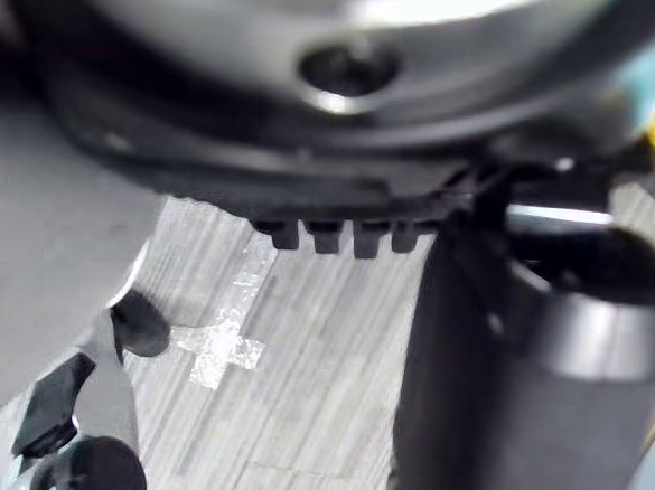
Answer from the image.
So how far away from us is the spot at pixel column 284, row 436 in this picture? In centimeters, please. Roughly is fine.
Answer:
83 centimeters
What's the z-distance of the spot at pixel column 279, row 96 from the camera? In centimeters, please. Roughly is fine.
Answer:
5 centimeters
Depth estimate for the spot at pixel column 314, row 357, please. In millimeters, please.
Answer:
767 millimeters
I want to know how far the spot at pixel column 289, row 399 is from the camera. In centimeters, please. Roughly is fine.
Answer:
79 centimeters
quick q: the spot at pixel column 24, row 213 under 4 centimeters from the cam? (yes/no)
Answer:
no
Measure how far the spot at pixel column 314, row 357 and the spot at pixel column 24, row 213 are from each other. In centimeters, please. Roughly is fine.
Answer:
75 centimeters
